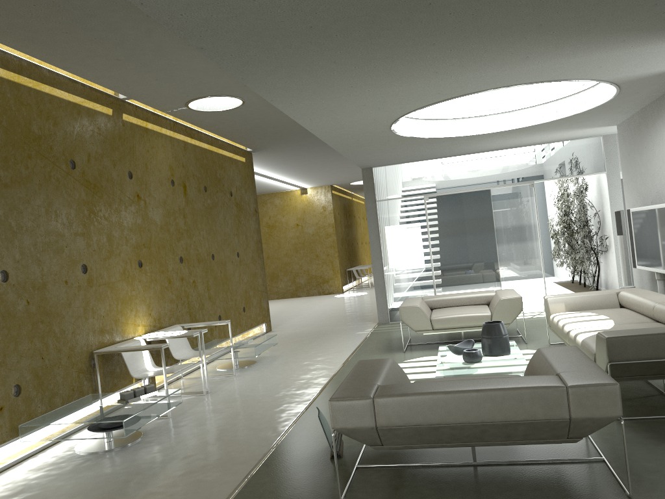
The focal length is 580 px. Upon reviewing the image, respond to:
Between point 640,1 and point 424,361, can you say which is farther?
point 424,361

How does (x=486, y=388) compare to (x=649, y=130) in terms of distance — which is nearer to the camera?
(x=486, y=388)

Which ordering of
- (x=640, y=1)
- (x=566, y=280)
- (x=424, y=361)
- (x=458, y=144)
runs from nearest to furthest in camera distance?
1. (x=640, y=1)
2. (x=424, y=361)
3. (x=458, y=144)
4. (x=566, y=280)

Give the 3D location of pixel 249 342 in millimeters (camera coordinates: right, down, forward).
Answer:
(-1057, 1190, 7353)

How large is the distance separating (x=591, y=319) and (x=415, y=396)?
3.23 meters

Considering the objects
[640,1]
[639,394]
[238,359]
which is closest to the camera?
[640,1]

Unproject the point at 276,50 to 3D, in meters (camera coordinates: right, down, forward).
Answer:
(-0.36, -1.29, 3.74)

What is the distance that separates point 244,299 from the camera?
946 cm

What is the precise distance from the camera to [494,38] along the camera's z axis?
13.1ft

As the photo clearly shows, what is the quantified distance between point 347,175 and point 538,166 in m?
6.82

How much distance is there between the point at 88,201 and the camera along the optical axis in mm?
5660

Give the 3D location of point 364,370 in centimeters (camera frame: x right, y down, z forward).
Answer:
(21, 78, 373)

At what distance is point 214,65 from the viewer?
568 centimetres

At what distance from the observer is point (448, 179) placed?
9675mm

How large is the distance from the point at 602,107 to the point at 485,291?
8.83ft

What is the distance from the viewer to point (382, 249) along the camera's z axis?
9.93m

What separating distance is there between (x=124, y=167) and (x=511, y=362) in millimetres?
4506

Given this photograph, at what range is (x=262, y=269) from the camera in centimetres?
1047

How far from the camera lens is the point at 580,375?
3.01 metres

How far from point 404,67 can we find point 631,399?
3.05m

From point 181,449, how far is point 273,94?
290 cm

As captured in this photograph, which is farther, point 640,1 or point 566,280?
point 566,280

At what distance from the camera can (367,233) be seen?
942 inches
